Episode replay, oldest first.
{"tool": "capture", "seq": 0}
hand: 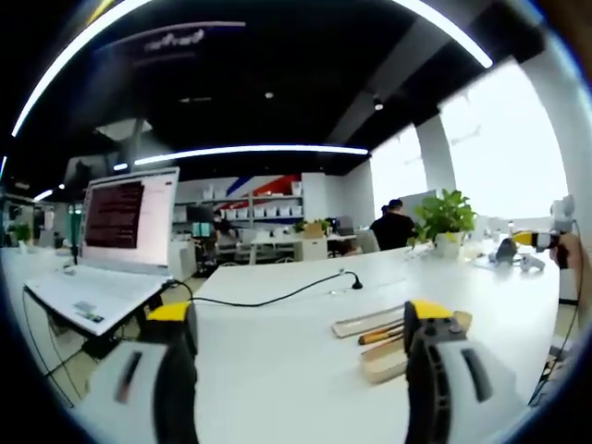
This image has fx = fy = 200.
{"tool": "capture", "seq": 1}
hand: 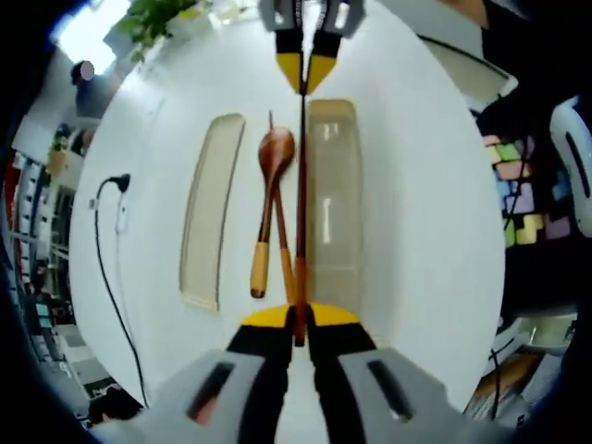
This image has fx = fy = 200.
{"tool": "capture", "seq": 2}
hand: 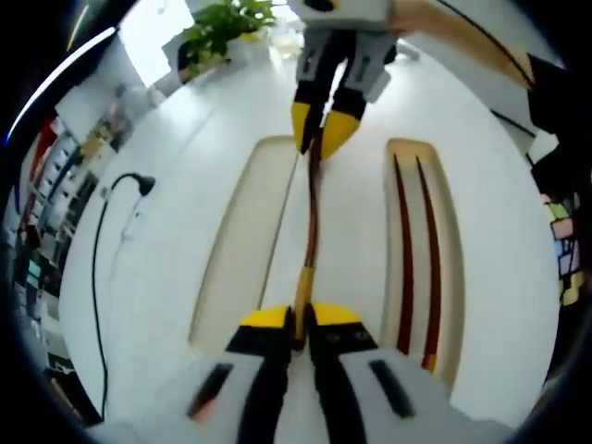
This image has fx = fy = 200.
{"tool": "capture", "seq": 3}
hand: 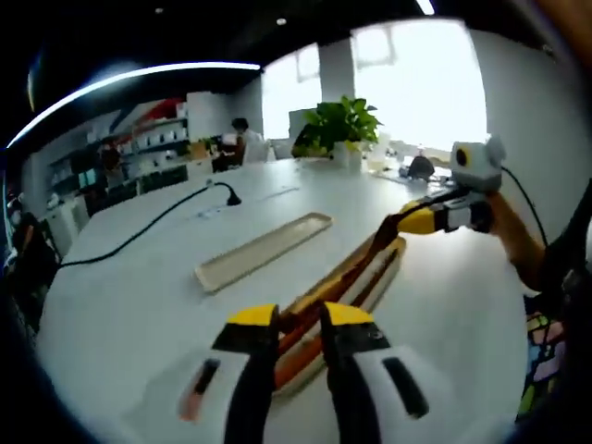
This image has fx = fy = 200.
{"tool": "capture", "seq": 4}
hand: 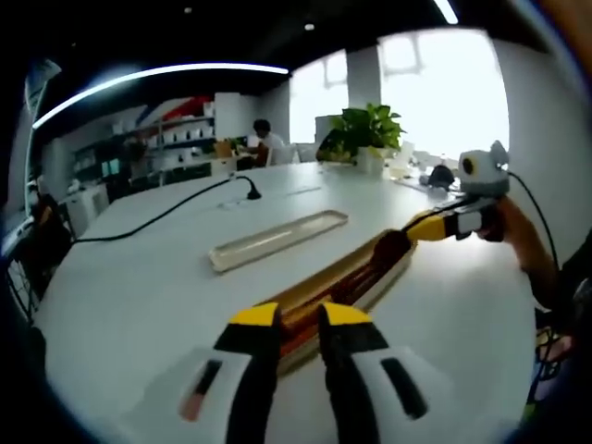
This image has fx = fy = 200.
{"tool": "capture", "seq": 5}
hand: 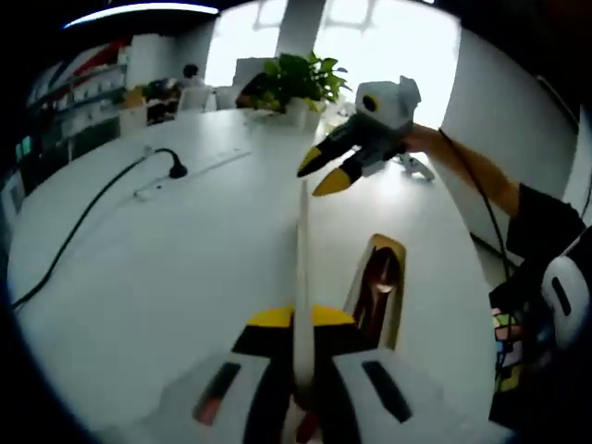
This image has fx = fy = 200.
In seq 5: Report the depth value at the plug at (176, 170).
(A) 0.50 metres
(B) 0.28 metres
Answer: (B)
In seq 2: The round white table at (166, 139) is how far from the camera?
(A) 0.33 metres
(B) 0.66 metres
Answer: (A)
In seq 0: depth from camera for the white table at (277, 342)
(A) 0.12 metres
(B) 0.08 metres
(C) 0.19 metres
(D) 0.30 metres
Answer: (D)
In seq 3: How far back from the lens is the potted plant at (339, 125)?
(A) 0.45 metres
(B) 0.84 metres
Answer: (B)
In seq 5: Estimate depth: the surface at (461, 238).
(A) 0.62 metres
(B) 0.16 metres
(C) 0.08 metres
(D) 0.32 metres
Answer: (D)
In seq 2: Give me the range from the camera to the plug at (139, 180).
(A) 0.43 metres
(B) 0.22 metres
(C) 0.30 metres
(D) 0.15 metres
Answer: (B)
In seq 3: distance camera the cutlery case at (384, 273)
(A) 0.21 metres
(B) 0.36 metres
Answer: (A)
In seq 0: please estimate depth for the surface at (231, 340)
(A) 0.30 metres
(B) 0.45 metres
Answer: (A)
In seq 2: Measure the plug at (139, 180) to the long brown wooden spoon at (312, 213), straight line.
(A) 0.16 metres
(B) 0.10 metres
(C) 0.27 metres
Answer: (C)
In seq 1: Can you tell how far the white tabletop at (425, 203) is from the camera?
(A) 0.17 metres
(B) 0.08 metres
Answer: (A)
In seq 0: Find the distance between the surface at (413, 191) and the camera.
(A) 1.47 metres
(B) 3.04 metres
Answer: (B)
